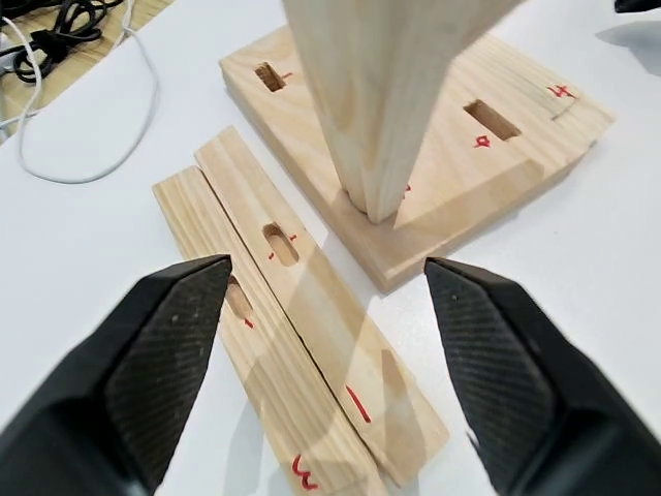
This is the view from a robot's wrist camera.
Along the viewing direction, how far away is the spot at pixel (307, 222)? approx. 20.8 centimetres
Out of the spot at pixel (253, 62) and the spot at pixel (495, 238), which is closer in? the spot at pixel (495, 238)
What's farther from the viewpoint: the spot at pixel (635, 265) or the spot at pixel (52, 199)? the spot at pixel (52, 199)
